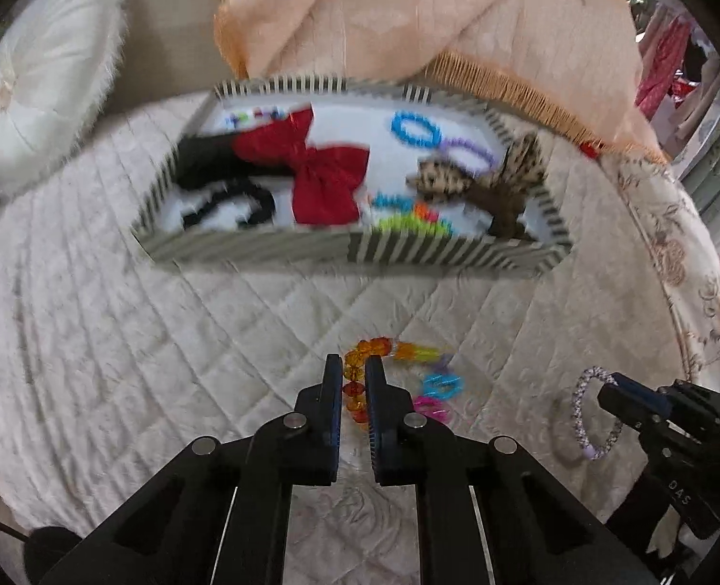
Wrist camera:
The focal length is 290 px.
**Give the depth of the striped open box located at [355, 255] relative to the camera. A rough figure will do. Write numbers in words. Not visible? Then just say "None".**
one hundred ninety millimetres

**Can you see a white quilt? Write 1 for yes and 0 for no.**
1

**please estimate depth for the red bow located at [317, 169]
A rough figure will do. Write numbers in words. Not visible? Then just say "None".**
two hundred one millimetres

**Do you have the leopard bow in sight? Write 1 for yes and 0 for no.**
1

